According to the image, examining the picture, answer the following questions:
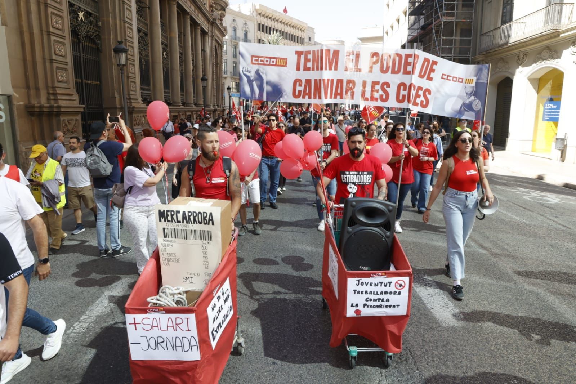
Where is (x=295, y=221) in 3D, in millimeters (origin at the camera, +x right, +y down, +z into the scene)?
(161, 602, 8375)

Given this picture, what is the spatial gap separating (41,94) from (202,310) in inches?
428

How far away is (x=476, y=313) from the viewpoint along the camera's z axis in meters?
4.52

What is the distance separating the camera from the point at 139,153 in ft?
16.5

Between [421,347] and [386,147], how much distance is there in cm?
277

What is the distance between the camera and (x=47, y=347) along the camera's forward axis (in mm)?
3645

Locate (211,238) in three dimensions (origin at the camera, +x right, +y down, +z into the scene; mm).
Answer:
(-576, 351, 3129)

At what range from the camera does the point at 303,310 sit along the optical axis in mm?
4523

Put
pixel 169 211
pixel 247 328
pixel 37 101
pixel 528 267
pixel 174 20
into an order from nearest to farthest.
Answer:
pixel 169 211, pixel 247 328, pixel 528 267, pixel 37 101, pixel 174 20

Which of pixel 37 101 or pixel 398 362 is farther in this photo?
pixel 37 101

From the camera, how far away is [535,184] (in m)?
13.4

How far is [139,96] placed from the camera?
18.0 m

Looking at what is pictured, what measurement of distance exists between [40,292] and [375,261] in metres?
4.03

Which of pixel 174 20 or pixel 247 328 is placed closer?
pixel 247 328

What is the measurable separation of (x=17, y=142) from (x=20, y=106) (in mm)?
963

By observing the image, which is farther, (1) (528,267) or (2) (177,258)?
(1) (528,267)

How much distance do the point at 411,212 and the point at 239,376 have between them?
6.84 meters

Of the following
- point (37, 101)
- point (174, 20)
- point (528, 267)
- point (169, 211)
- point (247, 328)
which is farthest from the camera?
point (174, 20)

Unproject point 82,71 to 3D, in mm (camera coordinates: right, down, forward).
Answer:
(-7218, -4236, 14523)

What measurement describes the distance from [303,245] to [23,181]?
13.2 ft

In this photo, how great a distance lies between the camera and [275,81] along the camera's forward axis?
21.6ft

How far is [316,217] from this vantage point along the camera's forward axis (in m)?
8.74

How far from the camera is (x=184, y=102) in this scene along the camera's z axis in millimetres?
30750
